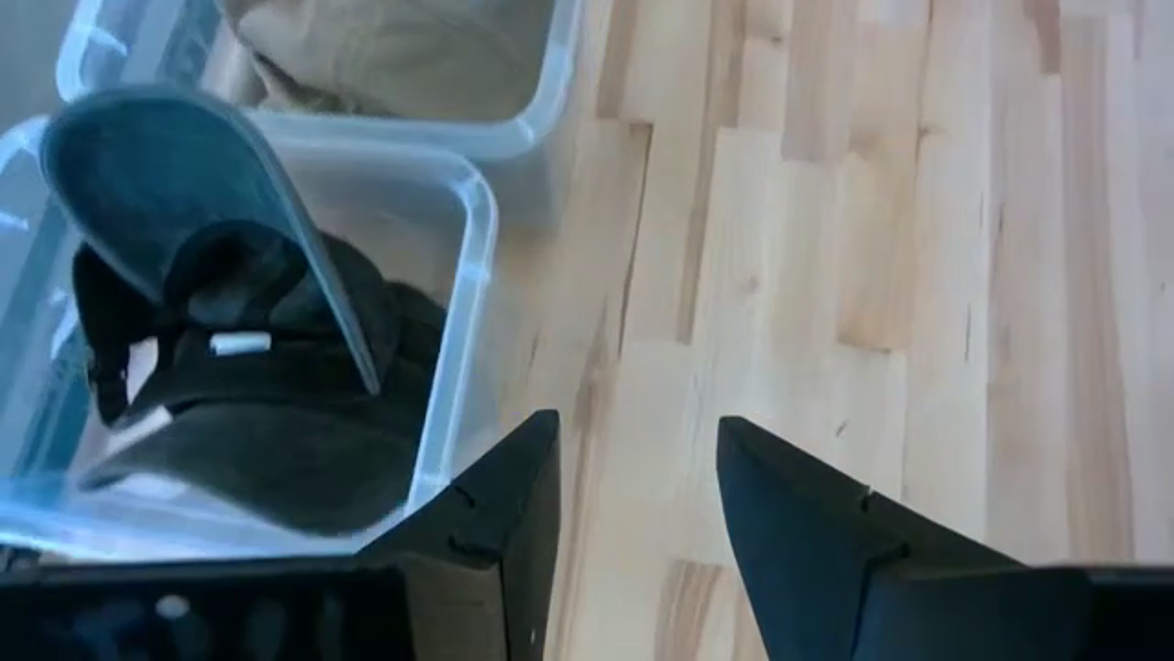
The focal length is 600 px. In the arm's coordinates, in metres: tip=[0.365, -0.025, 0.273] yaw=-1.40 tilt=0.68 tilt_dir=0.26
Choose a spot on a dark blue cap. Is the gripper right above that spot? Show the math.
Dark blue cap: pixel (241, 349)
Where the gripper would land: (642, 508)
Gap right in the image: about -0.213 m
Gap up in the image: about 0.077 m
Image right, in the arm's axes = (cos(yaw), sin(yaw)) = (cos(-1.40), sin(-1.40)) = (0.170, -0.985)
Image up, in the arm's axes = (-sin(yaw), cos(yaw)) = (0.985, 0.170)
Move = gap right * image right + gap up * image up = -0.213 * (0.170, -0.985) + 0.077 * (0.985, 0.170) = (0.040, 0.223) m
Goal = tip + move = (0.365, -0.025) + (0.040, 0.223) = (0.405, 0.198) m
Length of the move = sqrt(0.040^2 + 0.223^2) = 0.227 m
Lined up (within 0.02 m)? 0.227 >= 0.02, so no
